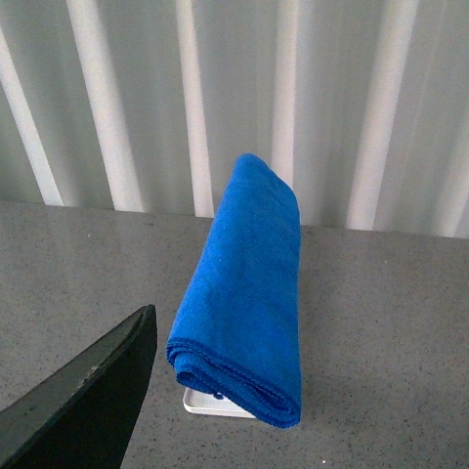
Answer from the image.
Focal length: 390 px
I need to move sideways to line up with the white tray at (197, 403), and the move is 8.9 centimeters left.
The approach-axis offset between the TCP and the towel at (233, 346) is 12.6 centimeters.
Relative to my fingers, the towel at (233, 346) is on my left.
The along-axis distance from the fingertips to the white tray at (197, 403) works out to 18.0 centimeters.
